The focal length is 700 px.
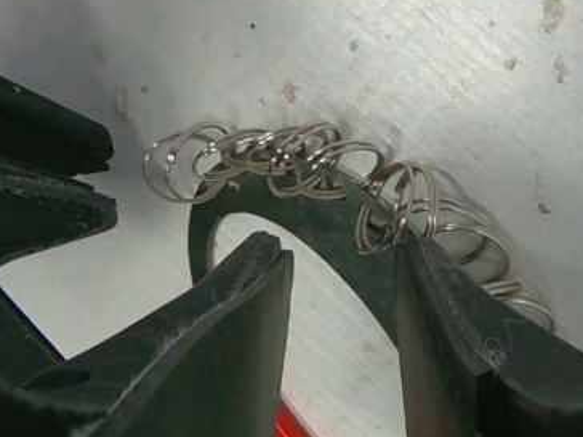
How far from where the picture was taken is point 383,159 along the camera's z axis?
0.175m

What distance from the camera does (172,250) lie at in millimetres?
228

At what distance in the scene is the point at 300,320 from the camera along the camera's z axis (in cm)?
20.8

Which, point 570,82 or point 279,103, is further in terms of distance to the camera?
point 279,103

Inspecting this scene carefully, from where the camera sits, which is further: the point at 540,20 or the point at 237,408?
the point at 540,20

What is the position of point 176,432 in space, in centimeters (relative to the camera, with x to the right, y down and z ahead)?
(-1.0, 1.9, 6.5)

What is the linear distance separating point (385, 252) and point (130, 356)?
0.107m

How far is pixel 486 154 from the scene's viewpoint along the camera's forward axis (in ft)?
0.526

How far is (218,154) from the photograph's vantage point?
203 mm

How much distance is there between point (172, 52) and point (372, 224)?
78mm

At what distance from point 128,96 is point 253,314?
0.128 meters

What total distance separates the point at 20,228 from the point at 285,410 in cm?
9.5

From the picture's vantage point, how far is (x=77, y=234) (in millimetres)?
196

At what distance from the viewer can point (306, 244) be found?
19.5cm

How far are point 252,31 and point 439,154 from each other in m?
0.060

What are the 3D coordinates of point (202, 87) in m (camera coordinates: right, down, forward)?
(-0.025, -0.038, 0.199)

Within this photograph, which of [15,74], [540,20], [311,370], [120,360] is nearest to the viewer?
[120,360]

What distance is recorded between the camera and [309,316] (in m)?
0.205

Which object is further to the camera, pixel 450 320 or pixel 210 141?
pixel 210 141

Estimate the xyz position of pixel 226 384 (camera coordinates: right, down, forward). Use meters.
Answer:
(-0.008, 0.020, 0.087)

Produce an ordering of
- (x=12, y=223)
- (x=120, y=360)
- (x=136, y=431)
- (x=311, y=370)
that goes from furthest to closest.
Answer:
(x=311, y=370) → (x=12, y=223) → (x=120, y=360) → (x=136, y=431)

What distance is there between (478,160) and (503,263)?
0.086 ft

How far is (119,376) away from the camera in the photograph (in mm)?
75
